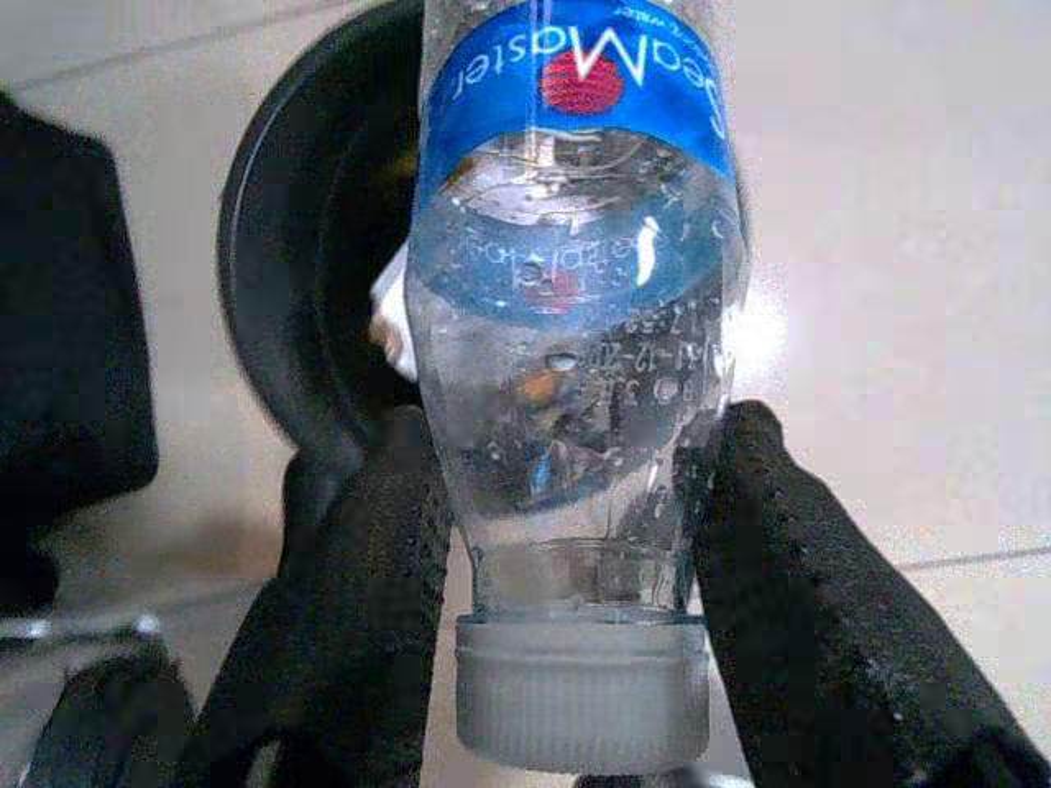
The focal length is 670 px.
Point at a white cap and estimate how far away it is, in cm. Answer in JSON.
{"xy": [575, 696], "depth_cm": 7.4}
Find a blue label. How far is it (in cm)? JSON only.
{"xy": [552, 64], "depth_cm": 9.3}
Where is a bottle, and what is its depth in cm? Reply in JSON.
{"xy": [575, 278], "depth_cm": 9.0}
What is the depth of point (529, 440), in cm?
8.7
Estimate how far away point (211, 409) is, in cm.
58.0
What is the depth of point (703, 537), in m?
0.090
